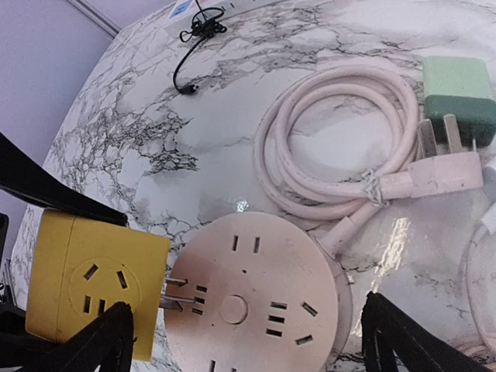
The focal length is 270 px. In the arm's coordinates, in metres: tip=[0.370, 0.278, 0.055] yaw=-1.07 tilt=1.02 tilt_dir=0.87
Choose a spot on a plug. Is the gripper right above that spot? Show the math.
Plug: at (91, 265)
Going straight down, the gripper lands at: (267, 317)
Error right in the picture ~ -0.047 m
Error up in the picture ~ 0.018 m
Picture right, in the arm's axes = (cos(yaw), sin(yaw)) = (cos(-1.07), sin(-1.07)) = (0.480, -0.877)
Picture up, in the arm's axes = (-sin(yaw), cos(yaw)) = (0.877, 0.480)
Move = error right * picture right + error up * picture up = -0.047 * (0.480, -0.877) + 0.018 * (0.877, 0.480) = (-0.007, 0.050) m
Goal = tip + move = (0.370, 0.278) + (-0.007, 0.050) = (0.363, 0.328) m
Length of the move = sqrt((-0.007)**2 + 0.050**2) = 0.050 m
Lined up (within 0.02 m)? 0.050 >= 0.02, so no
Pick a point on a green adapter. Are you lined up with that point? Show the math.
Green adapter: at (457, 89)
Going straight down, the gripper lands at: (267, 317)
Error right in the picture ~ 0.114 m
Error up in the picture ~ 0.089 m
Picture right, in the arm's axes = (cos(yaw), sin(yaw)) = (cos(-1.07), sin(-1.07)) = (0.480, -0.877)
Picture up, in the arm's axes = (-sin(yaw), cos(yaw)) = (0.877, 0.480)
Move = error right * picture right + error up * picture up = 0.114 * (0.480, -0.877) + 0.089 * (0.877, 0.480) = (0.133, -0.057) m
Goal = tip + move = (0.370, 0.278) + (0.133, -0.057) = (0.503, 0.221) m
Length of the move = sqrt(0.133**2 + (-0.057)**2) = 0.145 m
Lined up (within 0.02 m)? 0.145 >= 0.02, so no
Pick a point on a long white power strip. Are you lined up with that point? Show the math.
Long white power strip: at (183, 11)
Going straight down, the gripper lands at: (267, 317)
Error right in the picture ~ -0.094 m
Error up in the picture ~ 0.348 m
Picture right, in the arm's axes = (cos(yaw), sin(yaw)) = (cos(-1.07), sin(-1.07)) = (0.480, -0.877)
Picture up, in the arm's axes = (-sin(yaw), cos(yaw)) = (0.877, 0.480)
Move = error right * picture right + error up * picture up = -0.094 * (0.480, -0.877) + 0.348 * (0.877, 0.480) = (0.260, 0.249) m
Goal = tip + move = (0.370, 0.278) + (0.260, 0.249) = (0.630, 0.527) m
Length of the move = sqrt(0.260**2 + 0.249**2) = 0.360 m
Lined up (within 0.02 m)? 0.360 >= 0.02, so no
